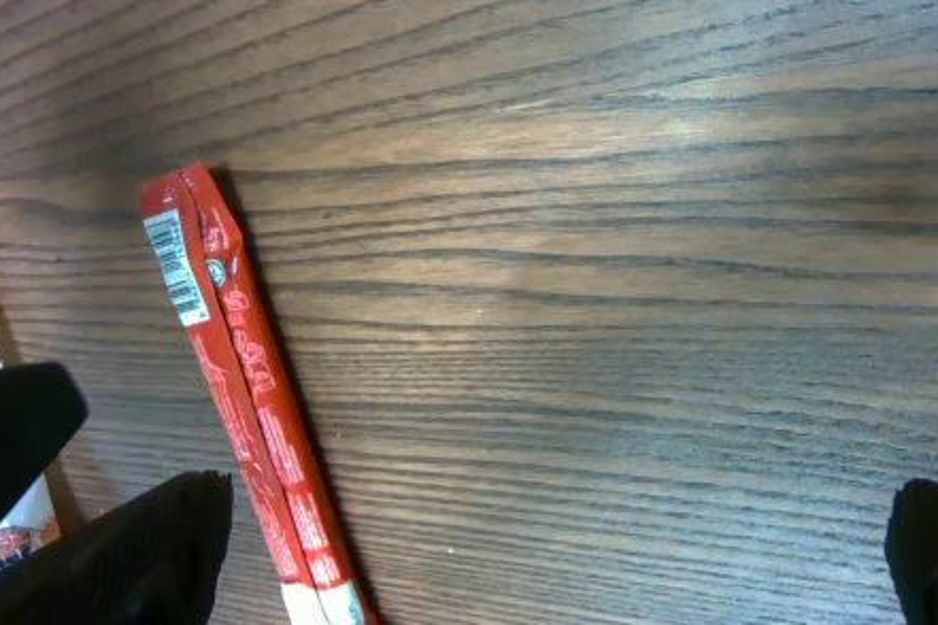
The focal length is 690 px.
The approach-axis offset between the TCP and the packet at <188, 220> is 10.3 cm.
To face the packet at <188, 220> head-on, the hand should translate 10.3 cm left and 0.3 cm up.
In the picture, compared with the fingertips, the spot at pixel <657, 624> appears lower.
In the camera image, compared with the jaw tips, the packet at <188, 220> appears higher.
